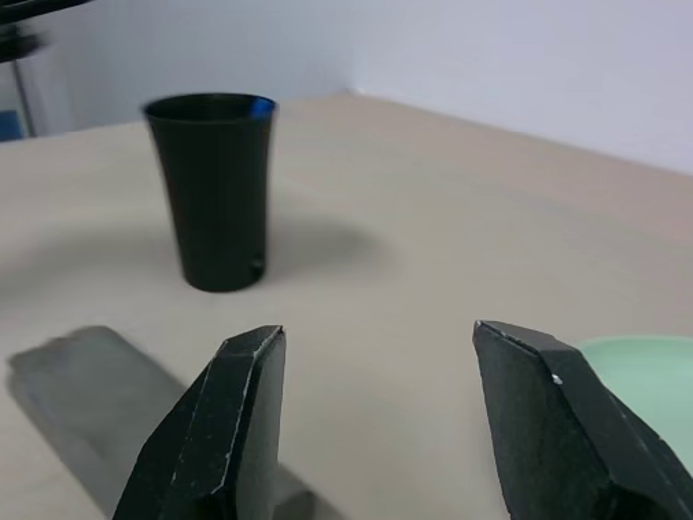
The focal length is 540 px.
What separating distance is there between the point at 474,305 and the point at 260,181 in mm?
150

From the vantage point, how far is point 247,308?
32.1cm

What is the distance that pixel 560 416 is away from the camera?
0.07 m

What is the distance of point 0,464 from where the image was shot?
208mm

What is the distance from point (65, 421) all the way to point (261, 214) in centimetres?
16.7

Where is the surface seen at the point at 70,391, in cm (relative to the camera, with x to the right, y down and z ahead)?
(-11.3, 5.4, 21.4)

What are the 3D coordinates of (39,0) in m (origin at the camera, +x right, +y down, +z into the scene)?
(-0.143, -0.121, 0.250)

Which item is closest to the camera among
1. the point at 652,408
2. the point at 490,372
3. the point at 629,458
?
the point at 629,458

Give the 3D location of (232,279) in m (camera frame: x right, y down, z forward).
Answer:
(-0.070, 0.012, 0.334)

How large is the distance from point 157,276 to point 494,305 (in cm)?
21.5

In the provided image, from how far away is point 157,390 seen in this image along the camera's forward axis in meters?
0.22

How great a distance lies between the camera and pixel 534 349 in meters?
0.08

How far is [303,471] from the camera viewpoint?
0.695 feet

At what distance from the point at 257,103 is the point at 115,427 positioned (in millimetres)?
218

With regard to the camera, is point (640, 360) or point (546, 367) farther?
point (640, 360)

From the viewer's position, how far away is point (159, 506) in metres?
0.06

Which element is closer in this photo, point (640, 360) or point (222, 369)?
point (222, 369)

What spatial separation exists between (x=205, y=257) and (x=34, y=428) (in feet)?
0.44

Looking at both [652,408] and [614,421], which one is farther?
[652,408]

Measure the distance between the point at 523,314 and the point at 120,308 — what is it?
0.24 m

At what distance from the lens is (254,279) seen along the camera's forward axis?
34.5 centimetres

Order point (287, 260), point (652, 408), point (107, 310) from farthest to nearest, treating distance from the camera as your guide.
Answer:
point (287, 260) → point (107, 310) → point (652, 408)

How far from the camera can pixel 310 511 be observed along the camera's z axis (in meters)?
0.18
